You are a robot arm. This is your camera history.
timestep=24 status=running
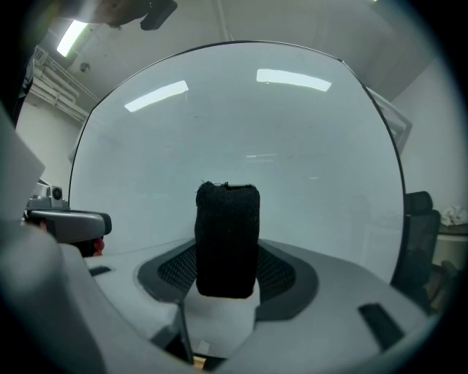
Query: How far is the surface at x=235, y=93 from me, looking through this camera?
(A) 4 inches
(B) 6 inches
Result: (B) 6 inches
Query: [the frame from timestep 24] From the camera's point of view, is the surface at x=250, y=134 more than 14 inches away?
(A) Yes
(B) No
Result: (B) No
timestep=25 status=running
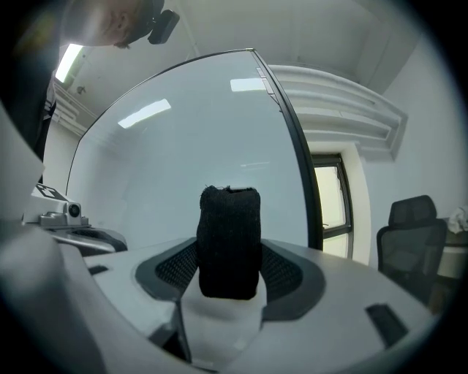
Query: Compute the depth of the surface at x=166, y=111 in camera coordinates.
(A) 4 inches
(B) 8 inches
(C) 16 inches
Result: (B) 8 inches
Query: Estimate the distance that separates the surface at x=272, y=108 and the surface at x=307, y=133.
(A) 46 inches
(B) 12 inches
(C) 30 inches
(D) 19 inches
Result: (A) 46 inches
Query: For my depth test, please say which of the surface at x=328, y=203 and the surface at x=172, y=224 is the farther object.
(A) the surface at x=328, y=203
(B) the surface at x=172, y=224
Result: (A) the surface at x=328, y=203
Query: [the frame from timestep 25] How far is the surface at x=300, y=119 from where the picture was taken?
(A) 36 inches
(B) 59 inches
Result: (A) 36 inches
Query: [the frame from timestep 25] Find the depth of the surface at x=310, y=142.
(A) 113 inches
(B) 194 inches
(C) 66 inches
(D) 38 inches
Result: (D) 38 inches
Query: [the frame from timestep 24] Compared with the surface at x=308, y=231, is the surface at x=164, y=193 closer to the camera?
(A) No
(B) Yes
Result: (A) No
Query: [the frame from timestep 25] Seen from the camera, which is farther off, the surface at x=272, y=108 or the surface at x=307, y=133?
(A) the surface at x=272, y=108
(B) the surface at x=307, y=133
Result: (B) the surface at x=307, y=133
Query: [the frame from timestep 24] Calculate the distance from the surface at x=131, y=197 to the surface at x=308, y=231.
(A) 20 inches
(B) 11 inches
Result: (B) 11 inches
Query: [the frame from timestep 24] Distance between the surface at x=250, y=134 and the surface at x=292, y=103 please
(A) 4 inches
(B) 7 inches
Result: (A) 4 inches
